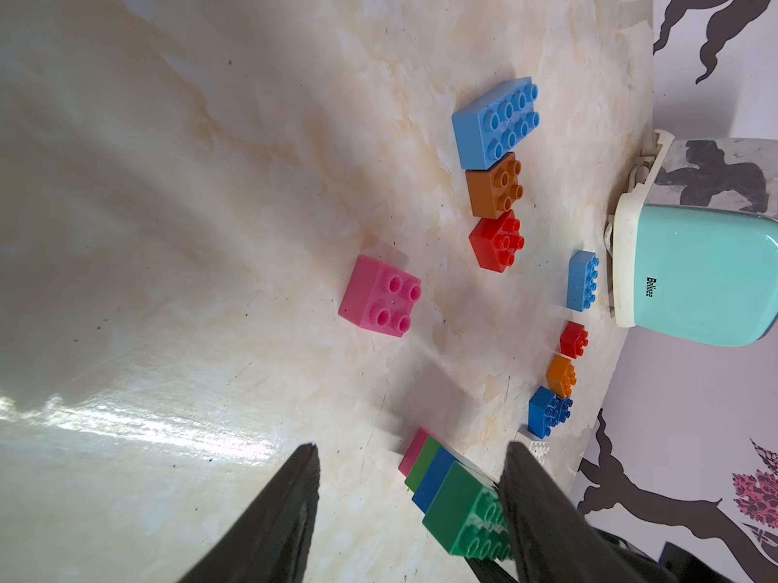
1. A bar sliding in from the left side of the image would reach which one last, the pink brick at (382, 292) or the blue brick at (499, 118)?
the blue brick
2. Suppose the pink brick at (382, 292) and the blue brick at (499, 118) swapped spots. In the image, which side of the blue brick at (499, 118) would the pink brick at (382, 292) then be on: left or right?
right
